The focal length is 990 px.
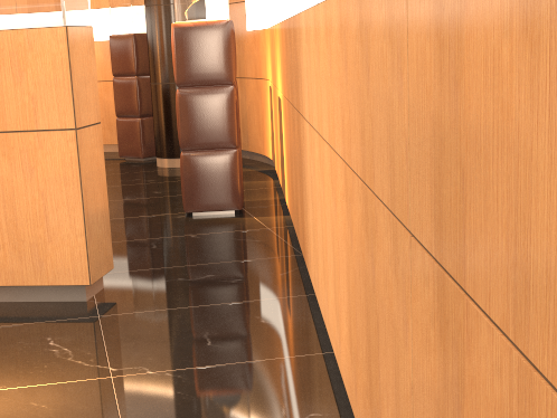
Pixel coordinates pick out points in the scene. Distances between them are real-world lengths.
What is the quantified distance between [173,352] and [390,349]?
219cm

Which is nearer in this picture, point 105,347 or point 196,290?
point 105,347

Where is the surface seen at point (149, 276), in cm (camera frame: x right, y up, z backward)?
(-77, -40, -586)

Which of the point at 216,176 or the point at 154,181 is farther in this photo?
the point at 154,181

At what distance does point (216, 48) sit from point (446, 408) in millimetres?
6226

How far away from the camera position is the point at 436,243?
5.58ft

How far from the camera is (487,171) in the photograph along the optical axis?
133 centimetres

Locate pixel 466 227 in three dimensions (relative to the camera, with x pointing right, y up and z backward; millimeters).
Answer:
(275, -28, -1465)

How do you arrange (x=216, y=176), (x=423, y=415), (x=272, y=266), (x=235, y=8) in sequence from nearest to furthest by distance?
(x=423, y=415)
(x=272, y=266)
(x=216, y=176)
(x=235, y=8)

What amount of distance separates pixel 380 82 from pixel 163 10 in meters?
8.96

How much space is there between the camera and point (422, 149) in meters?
1.80

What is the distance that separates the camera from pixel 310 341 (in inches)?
174

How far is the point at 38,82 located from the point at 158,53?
6024 millimetres

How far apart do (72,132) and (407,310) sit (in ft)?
11.2

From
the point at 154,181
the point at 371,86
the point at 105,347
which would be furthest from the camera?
the point at 154,181

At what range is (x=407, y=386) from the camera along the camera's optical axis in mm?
2084

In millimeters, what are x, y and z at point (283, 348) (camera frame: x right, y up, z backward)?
(22, -614, -4348)

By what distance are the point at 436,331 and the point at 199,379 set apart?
2372 mm

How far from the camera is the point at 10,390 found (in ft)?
12.9

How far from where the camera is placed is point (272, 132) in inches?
403

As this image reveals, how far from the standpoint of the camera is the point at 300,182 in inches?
224

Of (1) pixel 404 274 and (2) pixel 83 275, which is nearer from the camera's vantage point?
(1) pixel 404 274

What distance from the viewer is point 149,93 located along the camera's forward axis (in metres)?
11.9
